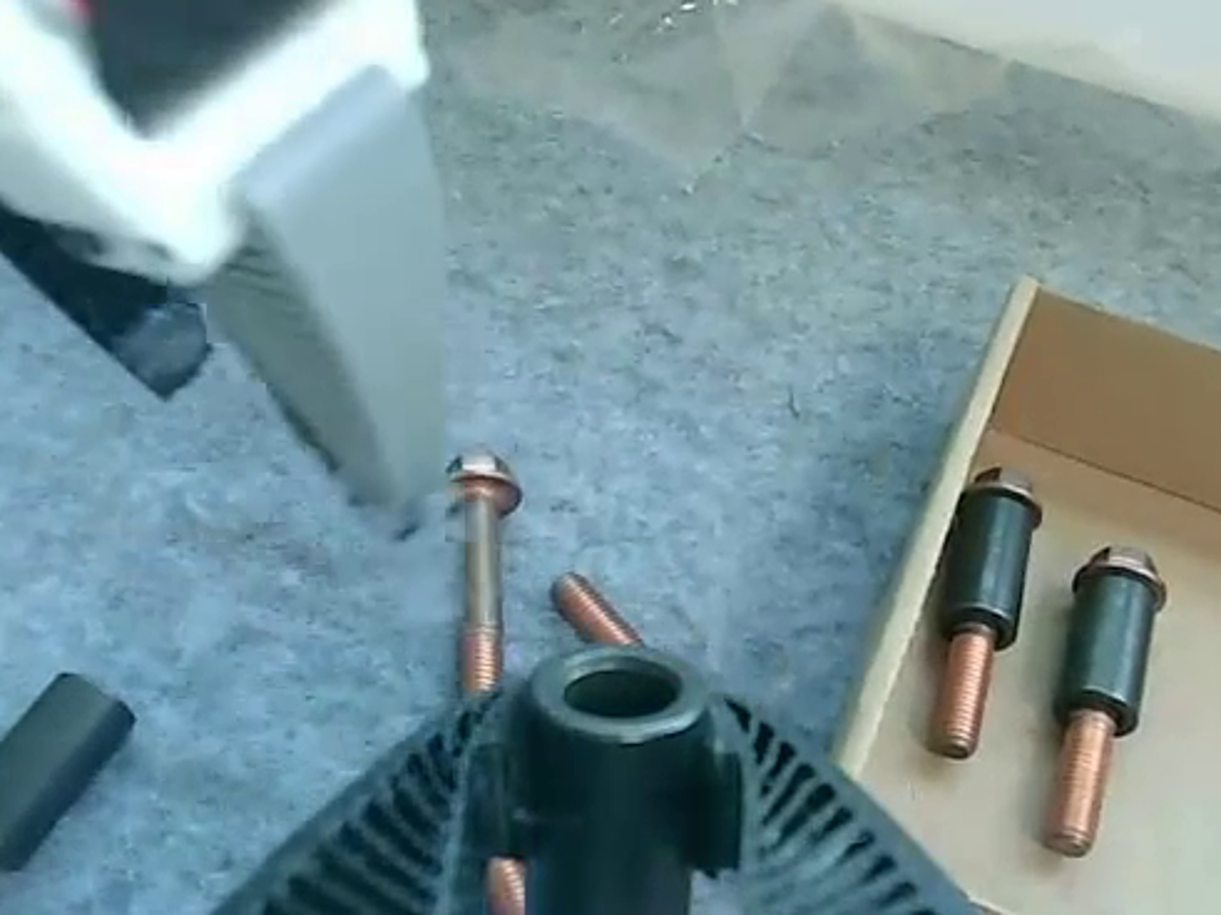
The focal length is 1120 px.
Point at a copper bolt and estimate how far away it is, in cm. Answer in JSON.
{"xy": [1087, 737], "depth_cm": 24.1}
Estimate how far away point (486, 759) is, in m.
0.111
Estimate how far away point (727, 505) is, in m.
0.286
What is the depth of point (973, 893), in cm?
22.9
